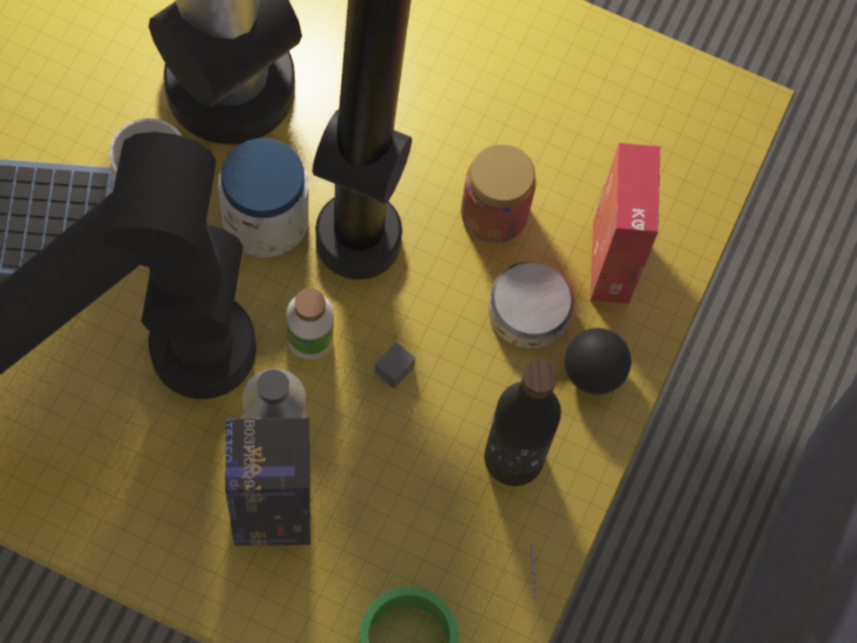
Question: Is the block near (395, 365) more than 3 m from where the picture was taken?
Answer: No

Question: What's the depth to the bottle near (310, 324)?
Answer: 1.75 m

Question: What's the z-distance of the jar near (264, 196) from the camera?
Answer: 1.77 m

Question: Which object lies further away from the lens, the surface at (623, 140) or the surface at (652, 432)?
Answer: The surface at (652, 432)

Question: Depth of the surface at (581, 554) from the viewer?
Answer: 1.76 m

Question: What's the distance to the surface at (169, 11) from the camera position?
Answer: 1.78 m

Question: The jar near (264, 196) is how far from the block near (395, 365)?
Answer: 0.21 m

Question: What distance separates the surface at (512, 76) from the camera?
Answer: 1.96 m

